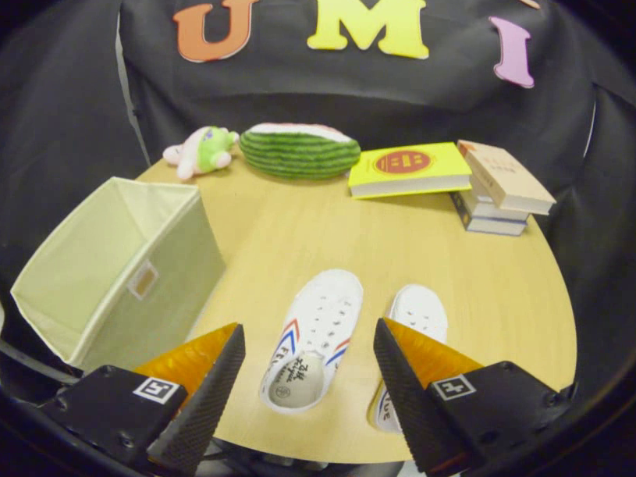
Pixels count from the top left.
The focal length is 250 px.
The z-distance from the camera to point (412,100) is 582 millimetres.
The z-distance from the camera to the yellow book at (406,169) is 502 millimetres.
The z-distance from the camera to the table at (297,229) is 471 millimetres.
